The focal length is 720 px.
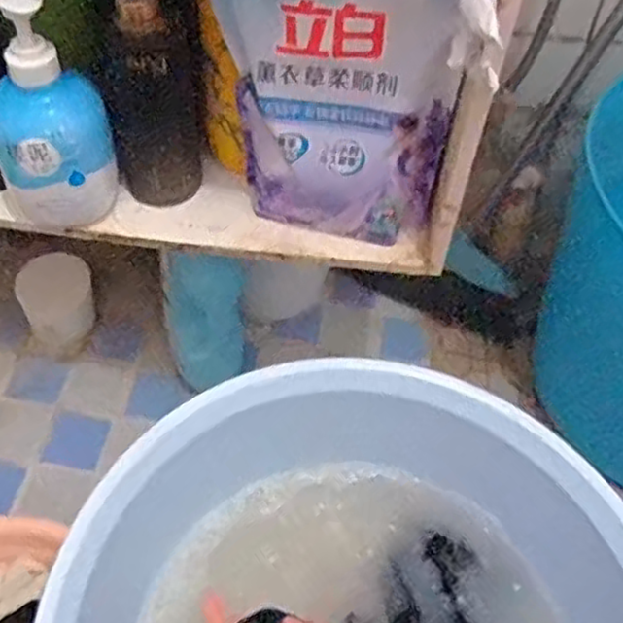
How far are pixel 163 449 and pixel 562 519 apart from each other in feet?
0.960

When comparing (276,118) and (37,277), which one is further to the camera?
(37,277)

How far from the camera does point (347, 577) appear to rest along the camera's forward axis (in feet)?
1.843

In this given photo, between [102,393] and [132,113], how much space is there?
41.5 cm

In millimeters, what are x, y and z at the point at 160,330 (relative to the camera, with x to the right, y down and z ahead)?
(-194, 25, 921)

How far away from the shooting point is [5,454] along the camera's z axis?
2.713ft

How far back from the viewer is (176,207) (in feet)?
2.039

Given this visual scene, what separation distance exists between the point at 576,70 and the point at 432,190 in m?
0.432

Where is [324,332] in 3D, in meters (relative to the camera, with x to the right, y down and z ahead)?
(0.017, 0.029, 0.994)

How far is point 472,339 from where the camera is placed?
98.5 centimetres

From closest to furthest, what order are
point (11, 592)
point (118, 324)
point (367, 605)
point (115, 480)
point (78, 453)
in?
point (115, 480) → point (367, 605) → point (11, 592) → point (78, 453) → point (118, 324)

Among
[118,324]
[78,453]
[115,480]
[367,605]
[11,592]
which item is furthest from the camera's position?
[118,324]

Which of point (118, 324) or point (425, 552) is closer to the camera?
point (425, 552)

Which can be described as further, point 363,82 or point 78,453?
point 78,453

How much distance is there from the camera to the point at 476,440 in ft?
1.847

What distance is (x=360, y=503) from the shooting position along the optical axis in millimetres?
586

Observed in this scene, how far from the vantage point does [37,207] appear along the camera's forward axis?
0.559m

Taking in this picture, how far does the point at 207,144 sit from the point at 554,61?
1.622ft

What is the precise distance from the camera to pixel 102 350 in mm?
913

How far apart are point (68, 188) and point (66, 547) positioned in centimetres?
26.3

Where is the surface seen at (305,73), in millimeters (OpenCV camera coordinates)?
(-4, -170, 506)

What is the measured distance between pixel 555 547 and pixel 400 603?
4.78 inches

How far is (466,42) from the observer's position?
419 mm
